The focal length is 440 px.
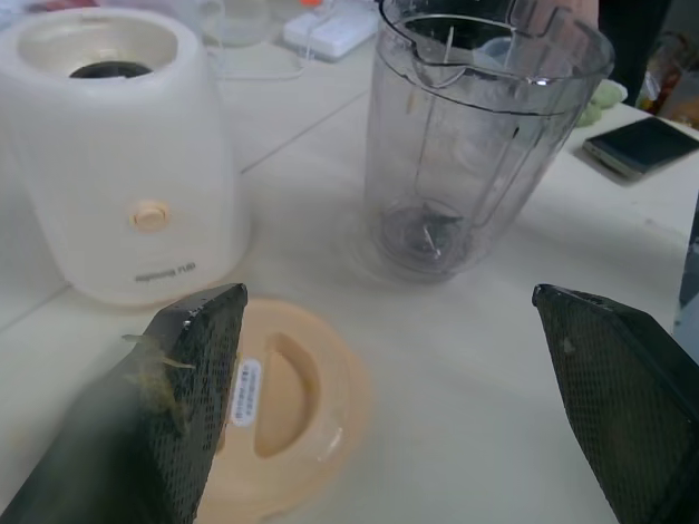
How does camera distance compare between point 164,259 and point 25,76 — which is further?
point 164,259

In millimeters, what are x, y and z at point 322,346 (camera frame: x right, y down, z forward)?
(-16, 50, 259)

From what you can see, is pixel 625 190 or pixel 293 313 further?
pixel 625 190

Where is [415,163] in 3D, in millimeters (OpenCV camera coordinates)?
(37, -56, 250)

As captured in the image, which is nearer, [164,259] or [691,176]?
[164,259]

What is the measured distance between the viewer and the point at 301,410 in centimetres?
23.2

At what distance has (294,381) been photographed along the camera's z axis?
242mm

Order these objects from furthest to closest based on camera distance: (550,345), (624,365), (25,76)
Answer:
(25,76) > (550,345) > (624,365)

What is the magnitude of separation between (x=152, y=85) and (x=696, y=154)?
2.019 feet

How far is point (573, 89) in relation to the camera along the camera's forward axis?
199 millimetres

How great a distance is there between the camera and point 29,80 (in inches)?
7.47

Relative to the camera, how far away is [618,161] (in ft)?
1.518

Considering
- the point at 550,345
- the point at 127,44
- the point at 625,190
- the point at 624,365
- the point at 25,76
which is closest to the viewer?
the point at 624,365

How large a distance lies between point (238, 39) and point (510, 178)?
442 mm

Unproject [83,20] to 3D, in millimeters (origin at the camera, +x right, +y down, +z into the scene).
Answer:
(-148, -135, 242)

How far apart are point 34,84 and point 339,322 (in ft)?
0.674

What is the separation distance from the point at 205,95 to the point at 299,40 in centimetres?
36.9

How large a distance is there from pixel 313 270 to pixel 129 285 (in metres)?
0.123

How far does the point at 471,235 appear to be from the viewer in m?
0.283

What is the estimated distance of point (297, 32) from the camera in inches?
21.61

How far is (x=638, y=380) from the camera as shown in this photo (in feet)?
0.214

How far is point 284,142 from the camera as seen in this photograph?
427mm

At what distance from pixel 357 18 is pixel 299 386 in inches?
21.84
